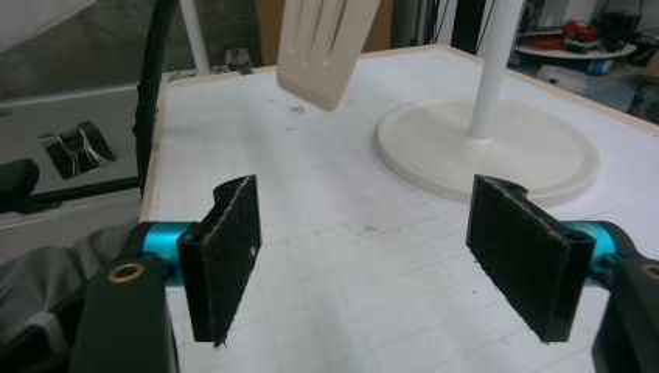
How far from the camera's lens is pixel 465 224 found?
25.7 centimetres

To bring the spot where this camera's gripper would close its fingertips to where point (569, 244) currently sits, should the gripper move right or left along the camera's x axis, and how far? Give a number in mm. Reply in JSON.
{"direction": "right", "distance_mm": 37}

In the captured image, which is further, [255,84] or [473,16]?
[473,16]

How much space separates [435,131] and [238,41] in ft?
7.690

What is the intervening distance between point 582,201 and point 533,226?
255 millimetres

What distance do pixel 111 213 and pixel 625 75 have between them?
3.313m

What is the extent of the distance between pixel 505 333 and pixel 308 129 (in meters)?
0.285

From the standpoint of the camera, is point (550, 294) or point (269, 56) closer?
point (550, 294)

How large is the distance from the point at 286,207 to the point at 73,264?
28.6cm

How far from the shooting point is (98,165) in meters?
1.631

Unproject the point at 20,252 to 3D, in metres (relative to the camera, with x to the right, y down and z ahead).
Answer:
(-1.093, 0.237, 1.191)

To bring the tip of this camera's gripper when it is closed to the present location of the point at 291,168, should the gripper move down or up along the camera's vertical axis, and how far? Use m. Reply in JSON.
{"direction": "up", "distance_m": 0.023}

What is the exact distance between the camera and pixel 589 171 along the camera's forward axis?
0.288 metres

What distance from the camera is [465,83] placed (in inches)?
19.87

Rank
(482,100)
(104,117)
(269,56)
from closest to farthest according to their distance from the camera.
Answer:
(482,100), (269,56), (104,117)

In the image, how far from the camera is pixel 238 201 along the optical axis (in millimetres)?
89

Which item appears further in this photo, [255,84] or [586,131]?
[255,84]

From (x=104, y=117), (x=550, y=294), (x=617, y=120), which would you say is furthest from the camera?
(x=104, y=117)

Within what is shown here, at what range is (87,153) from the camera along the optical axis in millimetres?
1602

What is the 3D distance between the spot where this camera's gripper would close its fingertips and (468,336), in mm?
125

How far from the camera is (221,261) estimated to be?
75mm

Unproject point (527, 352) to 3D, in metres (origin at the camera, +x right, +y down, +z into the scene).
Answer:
(0.105, 0.088, 0.177)

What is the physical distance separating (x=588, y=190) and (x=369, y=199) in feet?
0.612

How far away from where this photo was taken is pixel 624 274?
6.2 cm

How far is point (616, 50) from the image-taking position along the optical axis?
2.447m

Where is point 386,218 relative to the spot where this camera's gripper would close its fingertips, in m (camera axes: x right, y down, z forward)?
(0.036, 0.019, 0.154)

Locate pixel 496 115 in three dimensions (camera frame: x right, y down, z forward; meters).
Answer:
(0.190, -0.080, 0.382)
